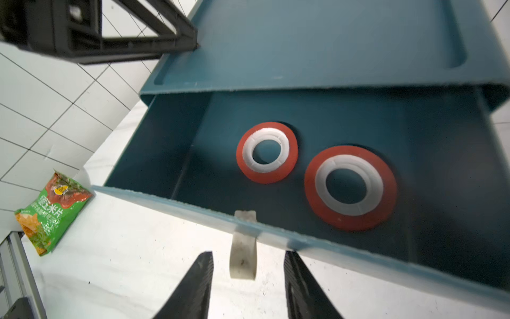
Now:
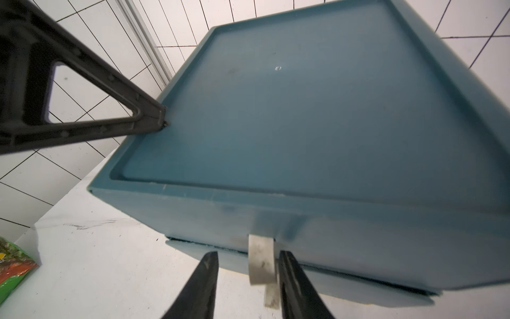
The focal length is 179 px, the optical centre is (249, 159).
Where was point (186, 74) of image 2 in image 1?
[207, 5]
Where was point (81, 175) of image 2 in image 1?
[112, 126]
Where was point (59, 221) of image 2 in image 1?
[102, 163]
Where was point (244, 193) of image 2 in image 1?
[261, 85]
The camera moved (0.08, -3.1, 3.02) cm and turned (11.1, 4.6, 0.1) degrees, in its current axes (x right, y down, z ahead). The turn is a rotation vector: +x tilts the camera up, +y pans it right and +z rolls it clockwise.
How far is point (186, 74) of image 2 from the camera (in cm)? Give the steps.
Match in image 1: (207, 5)
Lens distortion: small, but non-square pixels can throw off triangulation
Depth by eye ≈ 15.7 cm
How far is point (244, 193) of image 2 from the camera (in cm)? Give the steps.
Match in image 1: (261, 85)
Lens distortion: small
With the camera's turn undone = (261, 85) rotated by (-11.1, -4.6, -0.1) degrees = (246, 123)
Parallax in y = 123 - 193 = -70 px
Pixels from centre = 123 - 159 = -36 px
Depth = (focal length * move down - pixels from centre * move ahead) / parallax = (179 * (-3.1) - (-36) * 3.02) / (-70) = (-554.9 - (-108.72)) / (-70) = -446.18 / (-70) = 6.4 cm
